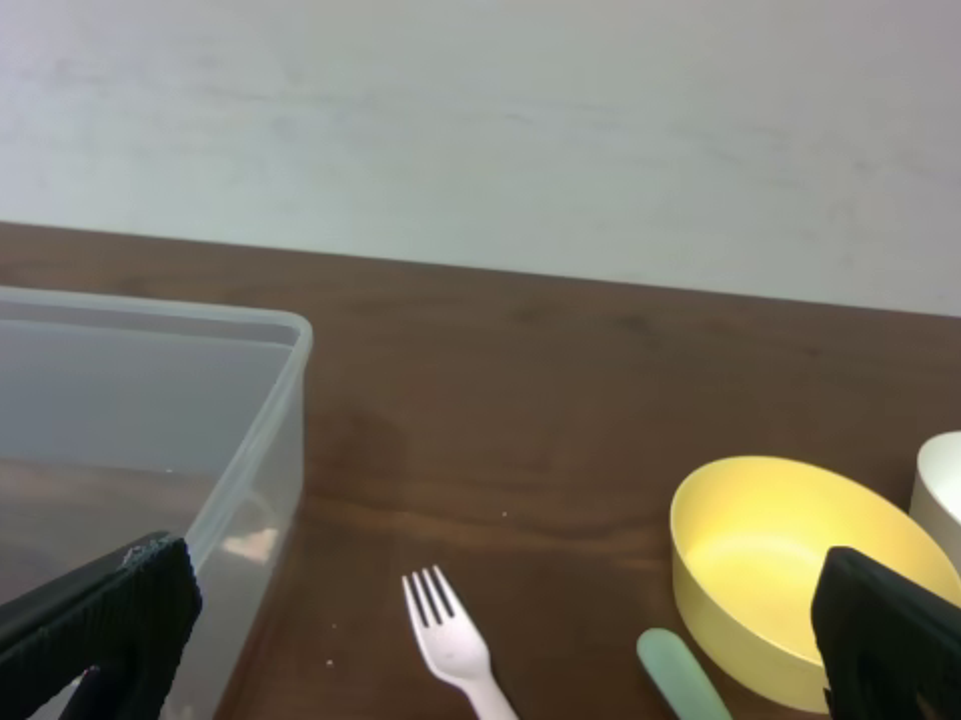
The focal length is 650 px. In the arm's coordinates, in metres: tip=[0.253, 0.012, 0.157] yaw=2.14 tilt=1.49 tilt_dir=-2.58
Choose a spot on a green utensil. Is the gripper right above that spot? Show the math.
Green utensil: pixel (685, 687)
Where the gripper would land: below the image
Error right in the image: about 0.083 m
Error up in the image: about 0.100 m
Image right, in the arm's axes = (cos(yaw), sin(yaw)) = (cos(2.14), sin(2.14)) = (-0.539, 0.842)
Image up, in the arm's axes = (-sin(yaw), cos(yaw)) = (-0.842, -0.539)
Move = error right * image right + error up * image up = 0.083 * (-0.539, 0.842) + 0.100 * (-0.842, -0.539) = (-0.129, 0.016) m
New position = tip + move = (0.253, 0.012) + (-0.129, 0.016) = (0.124, 0.028) m
Length of the move = sqrt((-0.129)^2 + 0.016^2) = 0.130 m
Lined up (within 0.02 m)? 0.130 >= 0.02, so no
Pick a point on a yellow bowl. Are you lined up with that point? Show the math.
Yellow bowl: pixel (765, 511)
Where the gripper would land: below the image
Error right in the image: about 0.143 m
Error up in the image: about 0.188 m
Image right, in the arm's axes = (cos(yaw), sin(yaw)) = (cos(2.14), sin(2.14)) = (-0.539, 0.842)
Image up, in the arm's axes = (-sin(yaw), cos(yaw)) = (-0.842, -0.539)
Move = error right * image right + error up * image up = 0.143 * (-0.539, 0.842) + 0.188 * (-0.842, -0.539) = (-0.235, 0.019) m
New position = tip + move = (0.253, 0.012) + (-0.235, 0.019) = (0.018, 0.031) m
Length of the move = sqrt((-0.235)^2 + 0.019^2) = 0.236 m
Lined up (within 0.02 m)? 0.236 >= 0.02, so no
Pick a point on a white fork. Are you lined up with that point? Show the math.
White fork: pixel (453, 649)
Where the gripper would land: below the image
Error right in the image: about -0.013 m
Error up in the image: about 0.113 m
Image right, in the arm's axes = (cos(yaw), sin(yaw)) = (cos(2.14), sin(2.14)) = (-0.539, 0.842)
Image up, in the arm's axes = (-sin(yaw), cos(yaw)) = (-0.842, -0.539)
Move = error right * image right + error up * image up = -0.013 * (-0.539, 0.842) + 0.113 * (-0.842, -0.539) = (-0.088, -0.072) m
New position = tip + move = (0.253, 0.012) + (-0.088, -0.072) = (0.165, -0.060) m
Length of the move = sqrt((-0.088)^2 + (-0.072)^2) = 0.114 m
Lined up (within 0.02 m)? 0.114 >= 0.02, so no
